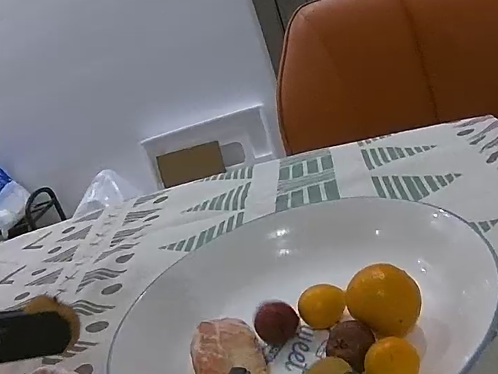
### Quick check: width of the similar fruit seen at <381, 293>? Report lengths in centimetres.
Roughly 3.8 centimetres.

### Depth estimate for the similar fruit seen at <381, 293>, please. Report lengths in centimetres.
About 24.1 centimetres.

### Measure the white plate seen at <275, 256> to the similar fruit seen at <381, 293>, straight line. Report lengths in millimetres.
About 107 millimetres, straight-line.

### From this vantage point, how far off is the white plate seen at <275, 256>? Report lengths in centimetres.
Depth: 33.2 centimetres.

